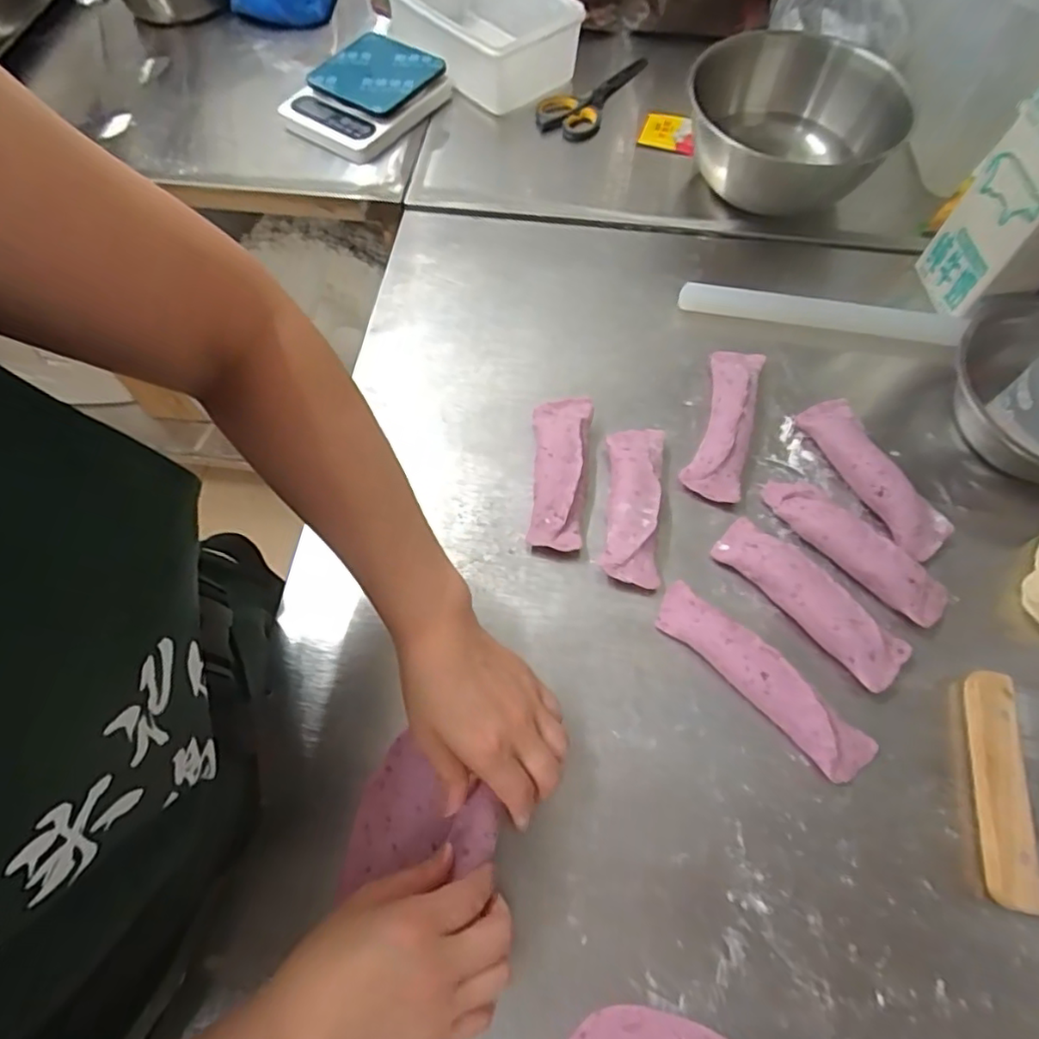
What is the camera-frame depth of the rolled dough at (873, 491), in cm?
51.3
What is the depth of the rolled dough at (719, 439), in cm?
54.1
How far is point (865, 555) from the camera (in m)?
0.473
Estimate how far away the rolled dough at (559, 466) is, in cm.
51.6
